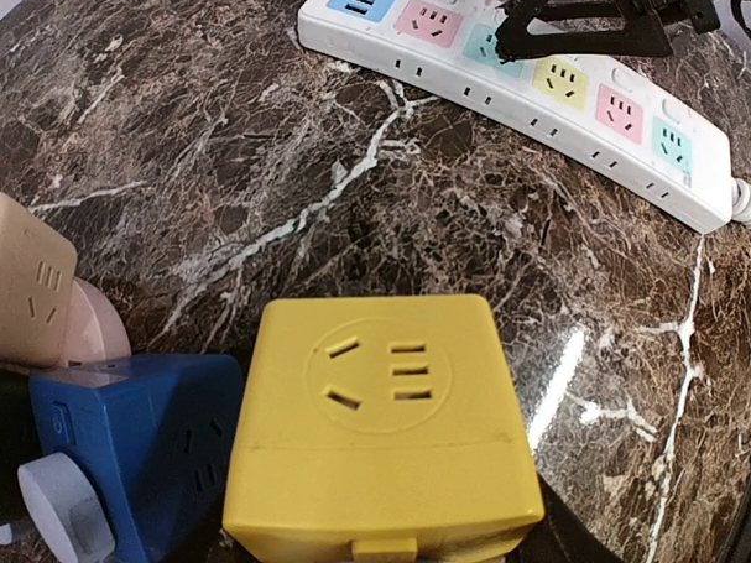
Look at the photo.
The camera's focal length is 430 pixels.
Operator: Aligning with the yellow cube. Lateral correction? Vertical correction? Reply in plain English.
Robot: Relative to where the gripper currently aims, the yellow cube lies 0.3 cm left and 2.7 cm up.
